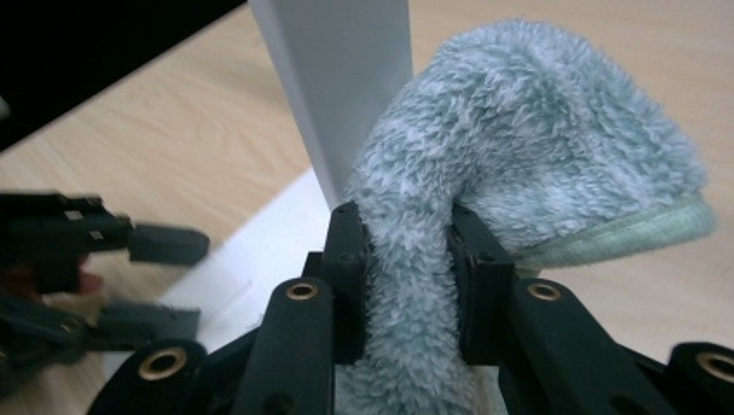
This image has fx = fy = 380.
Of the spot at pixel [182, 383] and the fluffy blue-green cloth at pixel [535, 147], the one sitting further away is the fluffy blue-green cloth at pixel [535, 147].
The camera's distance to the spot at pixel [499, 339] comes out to 0.073 m.
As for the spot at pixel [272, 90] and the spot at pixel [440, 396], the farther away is the spot at pixel [272, 90].
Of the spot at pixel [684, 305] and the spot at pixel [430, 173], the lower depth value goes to the spot at pixel [430, 173].
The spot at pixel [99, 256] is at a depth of 0.254 m.
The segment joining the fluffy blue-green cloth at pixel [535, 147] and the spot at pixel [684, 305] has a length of 0.133 m.
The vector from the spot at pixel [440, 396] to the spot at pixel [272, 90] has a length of 0.331 m.
